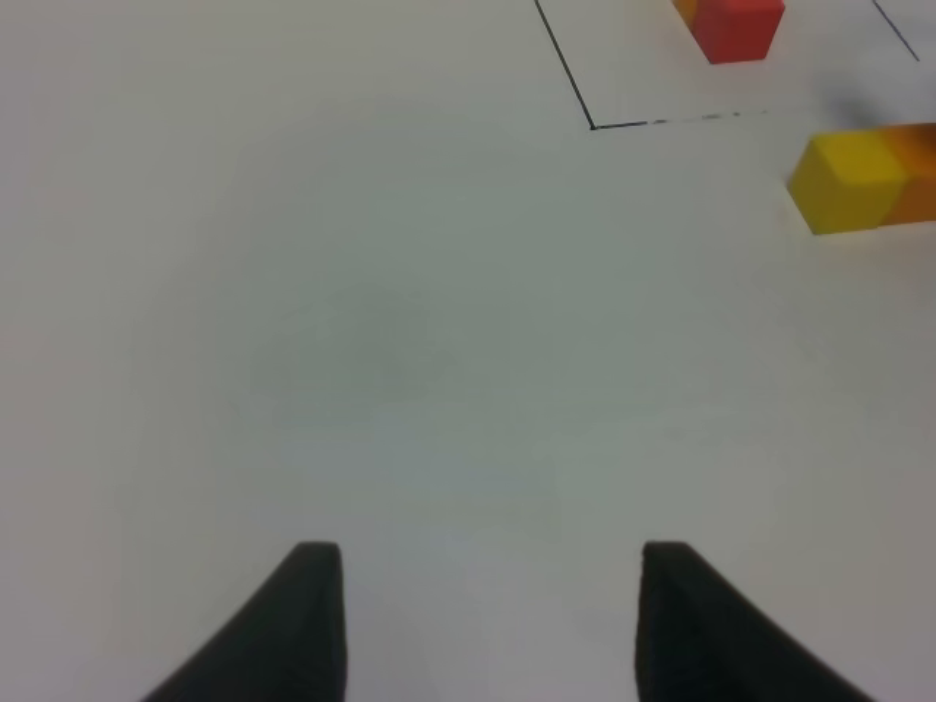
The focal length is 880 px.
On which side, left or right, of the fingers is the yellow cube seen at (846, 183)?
right
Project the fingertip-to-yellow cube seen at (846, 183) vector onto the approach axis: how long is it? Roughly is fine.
370 mm
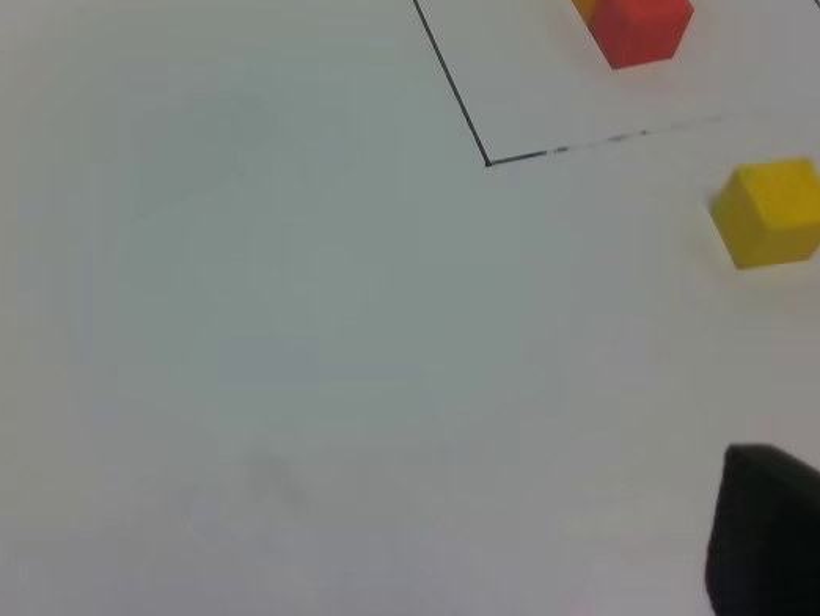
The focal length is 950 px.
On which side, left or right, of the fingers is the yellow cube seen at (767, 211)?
right
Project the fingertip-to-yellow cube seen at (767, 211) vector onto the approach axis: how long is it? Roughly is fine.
338 mm
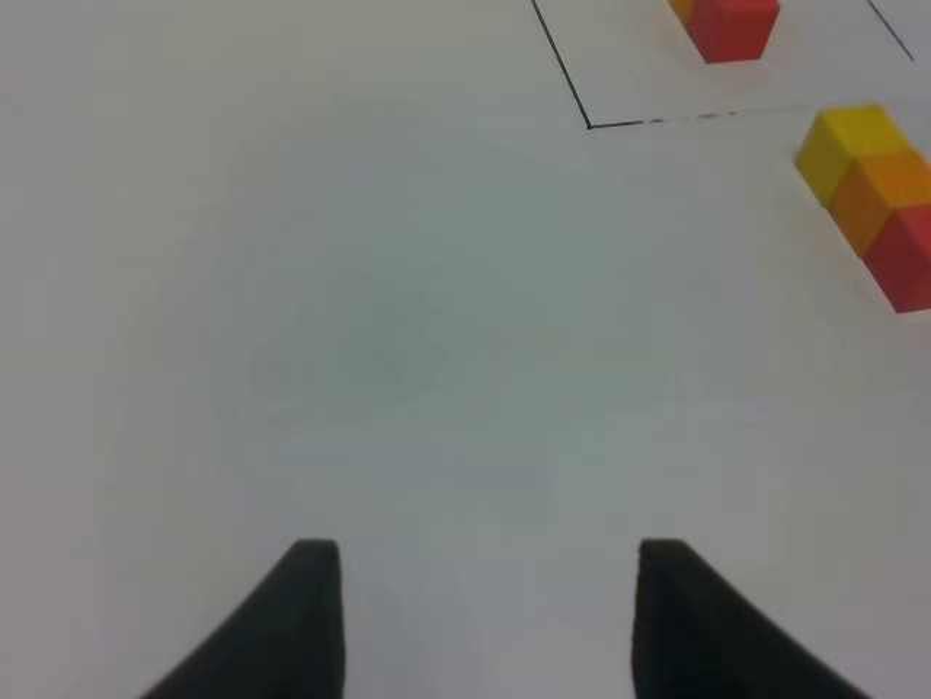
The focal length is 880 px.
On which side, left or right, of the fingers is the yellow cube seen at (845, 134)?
right
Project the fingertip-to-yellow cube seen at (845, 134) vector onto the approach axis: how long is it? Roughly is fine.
399 mm
